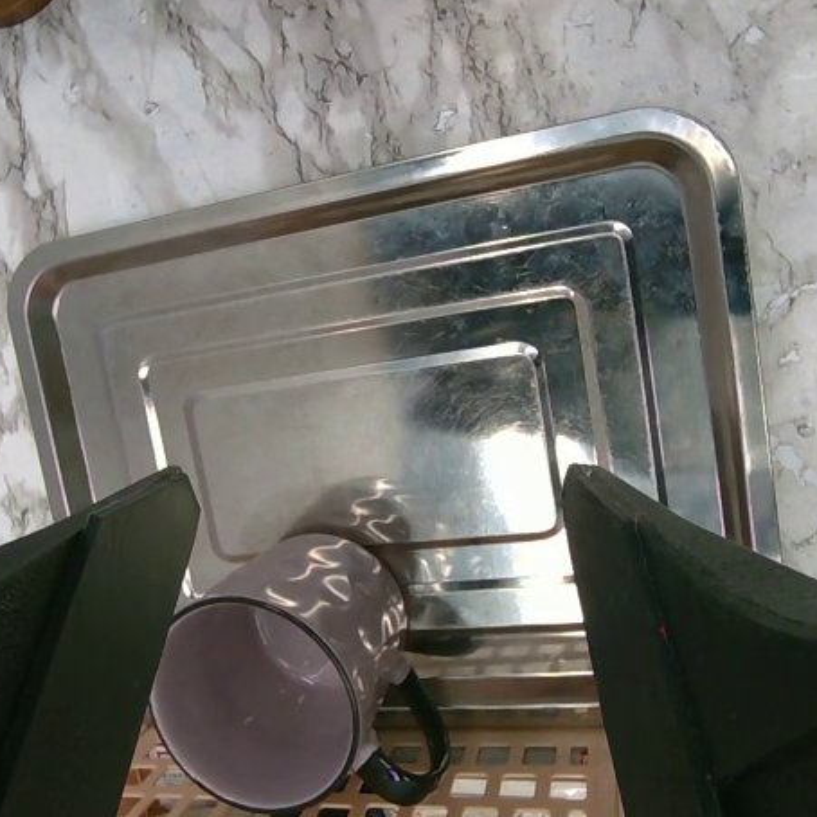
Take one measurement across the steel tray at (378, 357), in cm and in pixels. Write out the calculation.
True size ≈ 25.0 cm
Edge pixels: (356, 173), (474, 703)
Apparent size = sqrt((474 - 356)^2 + (703 - 173)^2) = 543 px
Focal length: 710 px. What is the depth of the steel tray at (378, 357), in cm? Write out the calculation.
Depth = focal length * true size / apparent size = 710 * 25.0 / 543 = 32.7 cm
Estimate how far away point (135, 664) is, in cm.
11.7
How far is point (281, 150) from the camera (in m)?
0.32
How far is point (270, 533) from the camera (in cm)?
35.2
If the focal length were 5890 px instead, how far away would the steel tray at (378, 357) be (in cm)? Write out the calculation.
Depth = focal length * true size / apparent size = 5890 * 25.0 / 543 = 271.2 cm
